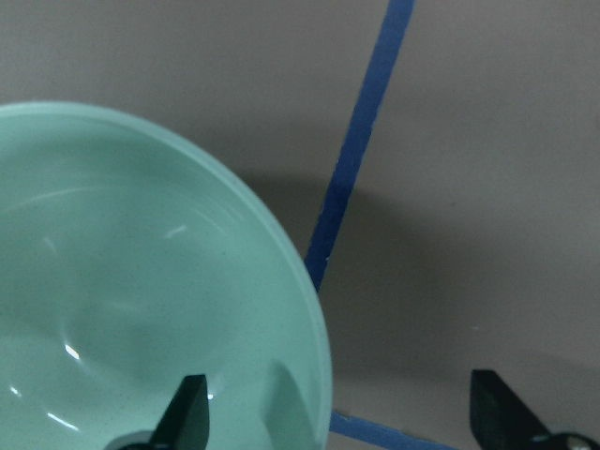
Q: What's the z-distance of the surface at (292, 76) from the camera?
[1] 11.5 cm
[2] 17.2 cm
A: [2]
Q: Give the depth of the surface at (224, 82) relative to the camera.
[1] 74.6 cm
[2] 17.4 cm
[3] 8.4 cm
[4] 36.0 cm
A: [2]
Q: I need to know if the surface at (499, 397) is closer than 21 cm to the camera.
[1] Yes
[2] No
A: [1]
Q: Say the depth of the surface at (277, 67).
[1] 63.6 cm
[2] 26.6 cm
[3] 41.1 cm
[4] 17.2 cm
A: [4]
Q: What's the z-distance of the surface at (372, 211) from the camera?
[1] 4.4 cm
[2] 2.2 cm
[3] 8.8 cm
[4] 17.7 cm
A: [4]
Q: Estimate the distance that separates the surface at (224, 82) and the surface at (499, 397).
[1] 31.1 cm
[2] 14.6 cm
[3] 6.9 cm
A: [2]
